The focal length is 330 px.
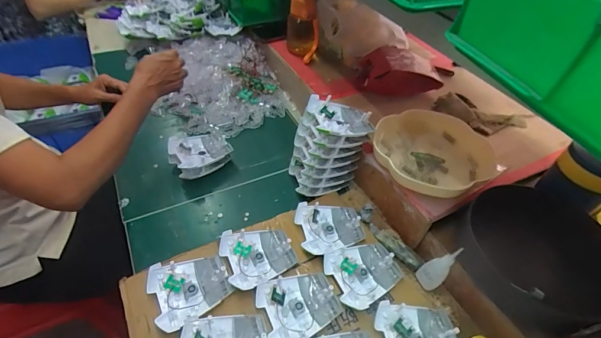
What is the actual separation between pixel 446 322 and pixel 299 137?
0.366 m

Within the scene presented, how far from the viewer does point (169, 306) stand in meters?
0.457

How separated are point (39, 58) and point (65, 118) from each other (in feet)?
1.306

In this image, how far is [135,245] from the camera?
0.543m

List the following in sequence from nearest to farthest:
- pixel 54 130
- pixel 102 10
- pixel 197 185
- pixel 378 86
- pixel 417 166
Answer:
1. pixel 417 166
2. pixel 197 185
3. pixel 378 86
4. pixel 54 130
5. pixel 102 10

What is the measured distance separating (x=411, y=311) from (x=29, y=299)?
698 millimetres

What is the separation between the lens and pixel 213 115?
2.391 ft

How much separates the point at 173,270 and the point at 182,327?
0.283 ft

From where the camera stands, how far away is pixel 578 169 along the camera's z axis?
50.1 centimetres

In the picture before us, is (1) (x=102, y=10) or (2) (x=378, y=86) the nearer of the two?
(2) (x=378, y=86)

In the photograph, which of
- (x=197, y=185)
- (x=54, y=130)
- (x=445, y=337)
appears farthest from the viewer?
(x=54, y=130)

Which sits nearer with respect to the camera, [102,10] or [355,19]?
[355,19]

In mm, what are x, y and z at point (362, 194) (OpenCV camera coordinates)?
(120, 49, 634)

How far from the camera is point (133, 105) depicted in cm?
56.4

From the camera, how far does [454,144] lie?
613 millimetres

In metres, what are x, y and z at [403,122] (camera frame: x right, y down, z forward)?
(0.196, -0.089, 0.630)

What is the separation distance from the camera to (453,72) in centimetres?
79.8

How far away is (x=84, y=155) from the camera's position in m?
0.491

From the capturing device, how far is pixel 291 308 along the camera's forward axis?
472mm

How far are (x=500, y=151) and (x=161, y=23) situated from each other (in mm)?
889

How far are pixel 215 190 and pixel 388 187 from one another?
31.6 cm

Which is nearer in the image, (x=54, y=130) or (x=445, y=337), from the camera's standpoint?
(x=445, y=337)

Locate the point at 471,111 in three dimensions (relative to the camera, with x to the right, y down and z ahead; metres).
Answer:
(0.348, -0.116, 0.674)
